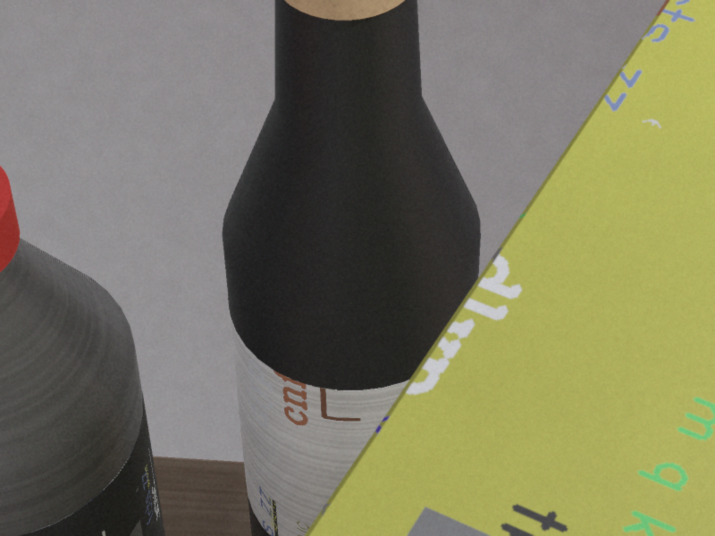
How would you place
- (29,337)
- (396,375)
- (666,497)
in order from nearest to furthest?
(666,497) < (29,337) < (396,375)

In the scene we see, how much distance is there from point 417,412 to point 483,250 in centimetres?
148.4

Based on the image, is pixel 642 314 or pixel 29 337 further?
pixel 29 337

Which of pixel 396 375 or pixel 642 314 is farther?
pixel 396 375

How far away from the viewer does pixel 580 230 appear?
0.24 meters

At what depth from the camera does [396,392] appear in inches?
17.45

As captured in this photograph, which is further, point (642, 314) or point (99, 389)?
point (99, 389)

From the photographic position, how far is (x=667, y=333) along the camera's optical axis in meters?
0.23

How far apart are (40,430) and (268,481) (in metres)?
0.09

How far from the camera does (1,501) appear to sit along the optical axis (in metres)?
0.41

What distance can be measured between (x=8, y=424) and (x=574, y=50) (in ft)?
4.98

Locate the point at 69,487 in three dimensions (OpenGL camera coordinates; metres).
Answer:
(-0.063, -0.048, -0.419)

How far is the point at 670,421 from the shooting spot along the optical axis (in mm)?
218

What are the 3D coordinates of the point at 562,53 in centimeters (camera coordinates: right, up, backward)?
(20.1, 21.1, -187.2)

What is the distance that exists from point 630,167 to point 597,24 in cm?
168.3

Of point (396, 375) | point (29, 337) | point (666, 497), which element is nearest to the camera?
point (666, 497)

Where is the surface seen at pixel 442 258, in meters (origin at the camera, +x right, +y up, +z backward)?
(0.019, 0.002, -0.425)

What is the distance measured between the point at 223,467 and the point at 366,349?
150 mm

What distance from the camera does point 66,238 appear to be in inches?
67.55

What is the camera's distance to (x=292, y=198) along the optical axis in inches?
16.22

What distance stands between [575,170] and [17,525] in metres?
0.21

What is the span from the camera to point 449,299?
431 millimetres

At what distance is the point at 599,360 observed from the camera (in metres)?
0.22
